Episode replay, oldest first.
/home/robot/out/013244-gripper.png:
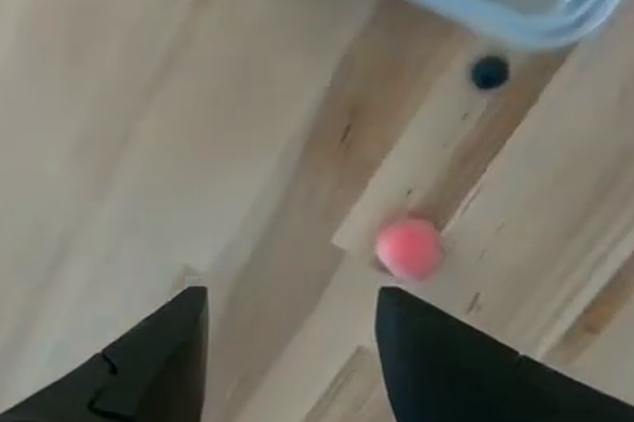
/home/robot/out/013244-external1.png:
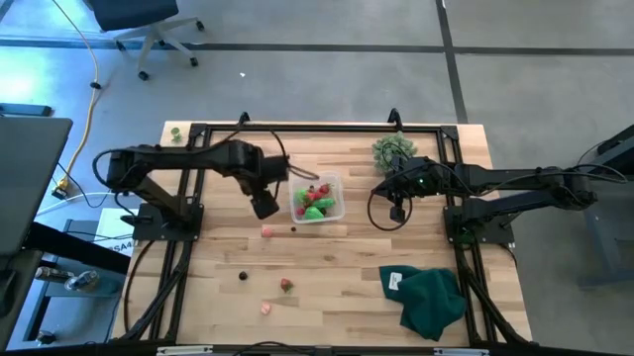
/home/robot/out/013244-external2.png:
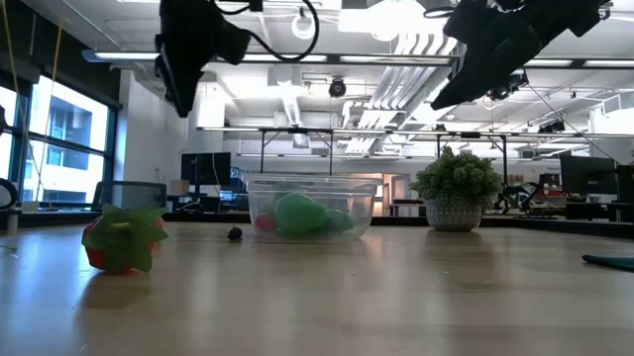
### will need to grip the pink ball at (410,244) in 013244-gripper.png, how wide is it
~0.032 m

